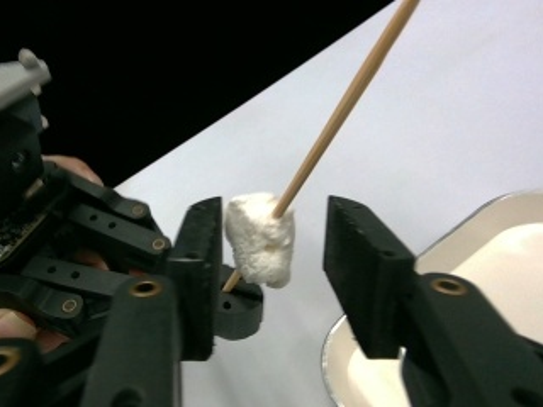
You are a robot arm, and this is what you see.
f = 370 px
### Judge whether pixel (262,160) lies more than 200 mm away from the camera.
yes

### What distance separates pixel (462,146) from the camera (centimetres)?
26.5 cm

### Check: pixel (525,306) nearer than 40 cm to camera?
yes

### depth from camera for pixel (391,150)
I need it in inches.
11.5 in

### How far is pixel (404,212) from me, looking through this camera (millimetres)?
243 mm

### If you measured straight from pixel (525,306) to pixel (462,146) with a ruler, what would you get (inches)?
5.0 in

